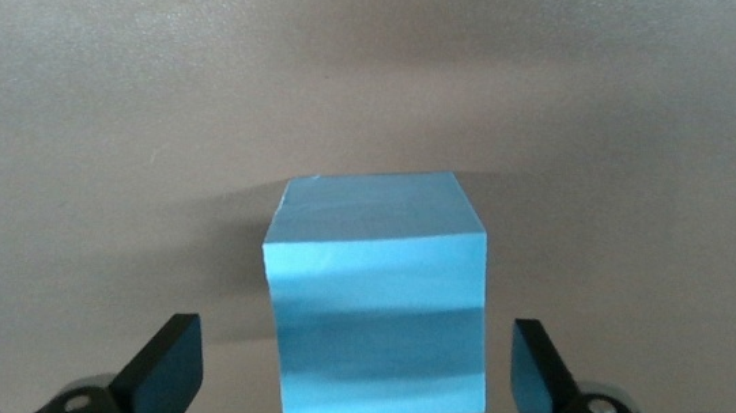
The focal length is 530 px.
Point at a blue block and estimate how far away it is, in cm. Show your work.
Position in the image: (376, 258)
Edges: (272, 303), (483, 293)
Span in pixels = sqrt((483 - 272)**2 + (303 - 293)**2) = 211 px
Real span ~ 5.7 cm
Depth = focal length * real span / span in pixels = 530 * 5.7 / 211 = 14.3 cm
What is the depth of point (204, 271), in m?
0.199
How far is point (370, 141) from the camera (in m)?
0.192
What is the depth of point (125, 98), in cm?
18.2
